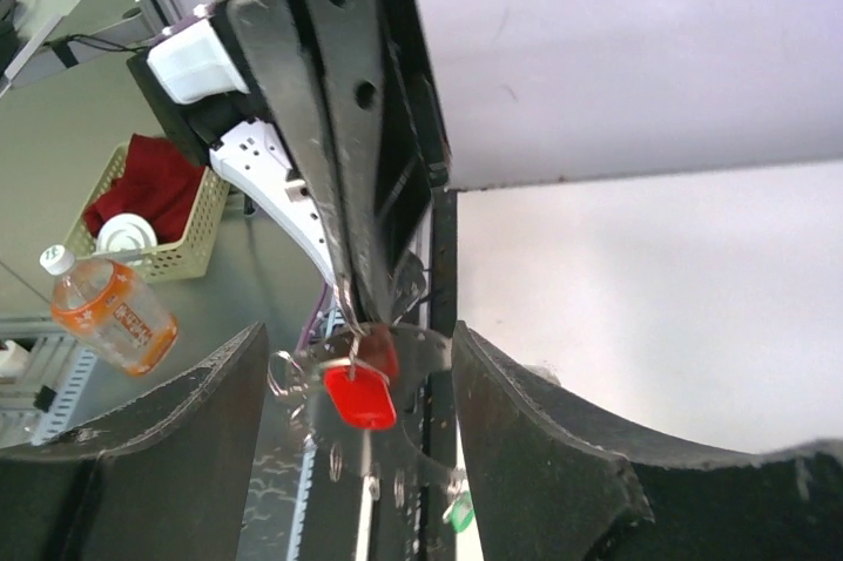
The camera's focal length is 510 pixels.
Q1. Width across the orange bottle, please. (in centimetres)
A1. 9.7

